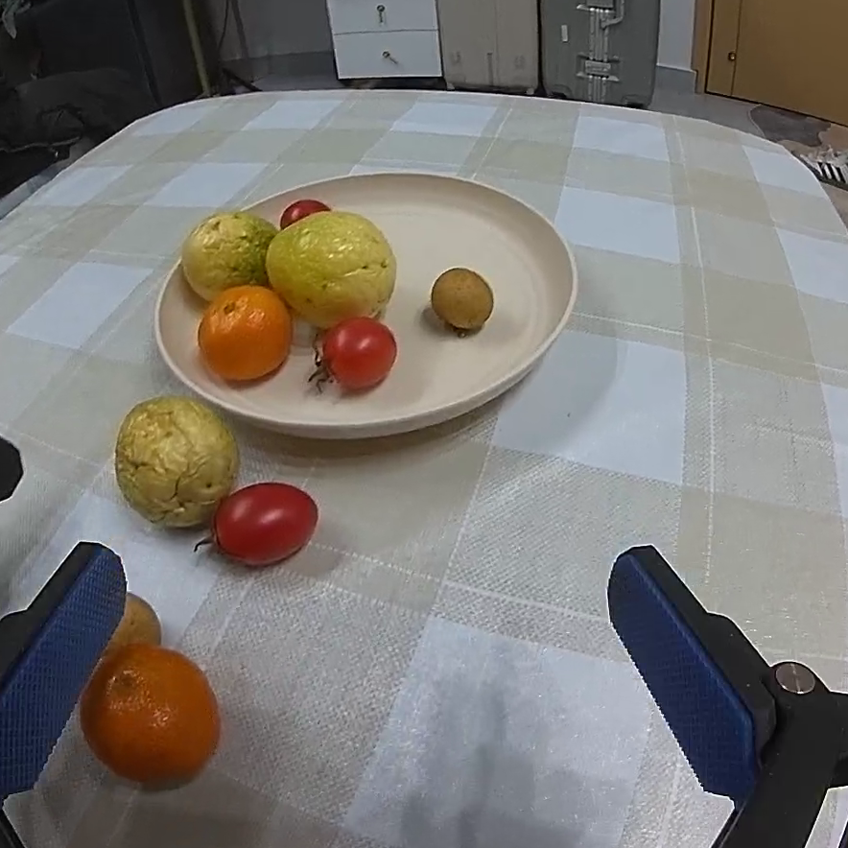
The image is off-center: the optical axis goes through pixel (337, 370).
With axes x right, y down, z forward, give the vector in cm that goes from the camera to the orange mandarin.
(-5.7, 8.6, 13.1)
